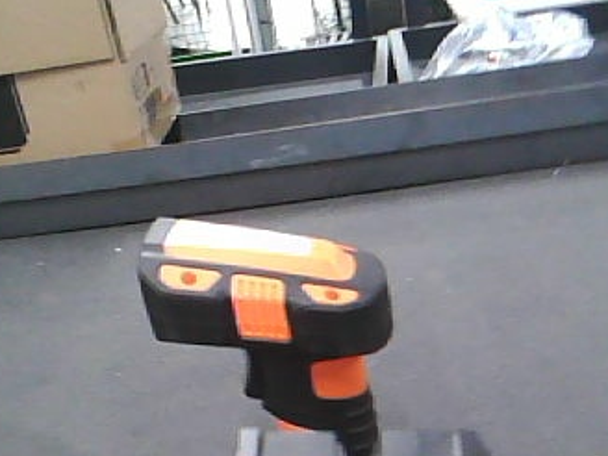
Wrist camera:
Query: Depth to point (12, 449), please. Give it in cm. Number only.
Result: 60.9
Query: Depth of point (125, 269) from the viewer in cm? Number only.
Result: 85.6
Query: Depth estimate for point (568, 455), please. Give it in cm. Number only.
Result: 49.9
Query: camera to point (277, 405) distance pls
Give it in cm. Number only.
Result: 40.5
